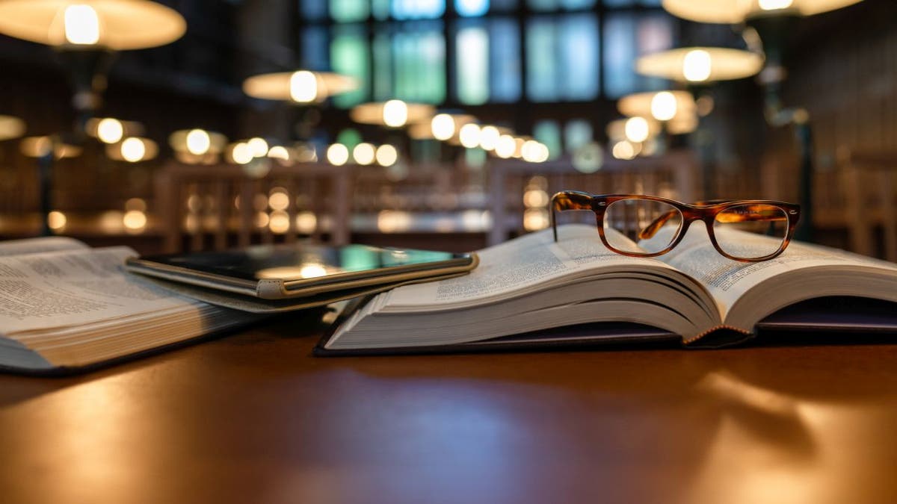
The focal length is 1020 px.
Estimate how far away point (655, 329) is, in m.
0.539
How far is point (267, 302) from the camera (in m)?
0.545
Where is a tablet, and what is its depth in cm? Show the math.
Location: (300, 269)
Endpoints: (128, 269), (475, 263)
Size in pixels = √((475 − 128)² + (269 − 263)²) = 347 px
Physical size ≈ 20.5 cm
Depth = focal length × physical size ÷ size in pixels = 1020 × 20.5 ÷ 347 = 60.3 cm
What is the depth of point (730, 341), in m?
0.533
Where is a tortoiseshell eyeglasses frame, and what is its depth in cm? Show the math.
Location: (685, 213)
Endpoints: (552, 209), (794, 227)
Size in pixels = √((794 − 552)² + (227 − 209)²) = 243 px
Physical size ≈ 13.6 cm
Depth = focal length × physical size ÷ size in pixels = 1020 × 13.6 ÷ 243 = 57.1 cm
